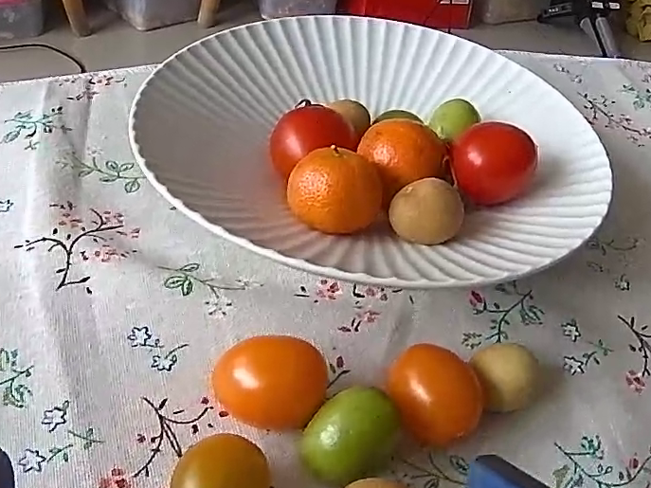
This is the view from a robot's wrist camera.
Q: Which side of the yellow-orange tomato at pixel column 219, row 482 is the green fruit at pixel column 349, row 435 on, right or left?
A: Right
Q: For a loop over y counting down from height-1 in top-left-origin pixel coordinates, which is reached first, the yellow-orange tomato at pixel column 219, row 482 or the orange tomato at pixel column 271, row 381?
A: The yellow-orange tomato
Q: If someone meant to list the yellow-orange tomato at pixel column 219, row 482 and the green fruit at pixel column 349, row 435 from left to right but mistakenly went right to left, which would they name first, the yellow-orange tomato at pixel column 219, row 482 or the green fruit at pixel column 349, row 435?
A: The green fruit
